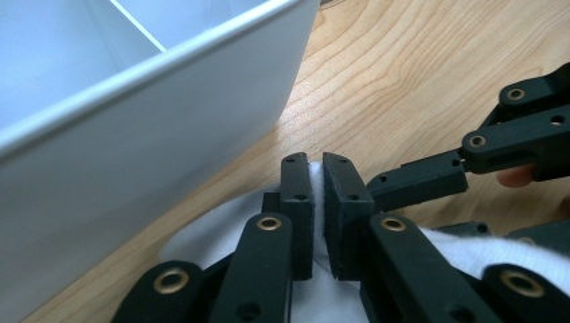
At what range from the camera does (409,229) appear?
2.76 inches

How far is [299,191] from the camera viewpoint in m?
0.086

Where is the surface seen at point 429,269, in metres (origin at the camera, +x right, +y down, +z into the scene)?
(0.028, 0.021, 0.056)

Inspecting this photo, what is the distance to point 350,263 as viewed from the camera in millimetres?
83

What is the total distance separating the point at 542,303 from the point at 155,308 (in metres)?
0.068

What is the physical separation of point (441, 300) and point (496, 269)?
1.9 centimetres

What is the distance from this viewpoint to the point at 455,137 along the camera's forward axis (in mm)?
239

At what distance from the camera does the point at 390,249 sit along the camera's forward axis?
6.3 centimetres

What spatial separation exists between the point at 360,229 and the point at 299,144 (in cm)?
14.2

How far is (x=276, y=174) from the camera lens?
0.203 meters

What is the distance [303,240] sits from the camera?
83 mm

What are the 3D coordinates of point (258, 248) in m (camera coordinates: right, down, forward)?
(-0.006, 0.019, 0.064)

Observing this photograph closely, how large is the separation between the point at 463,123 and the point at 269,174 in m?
0.173

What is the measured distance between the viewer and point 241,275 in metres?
0.056
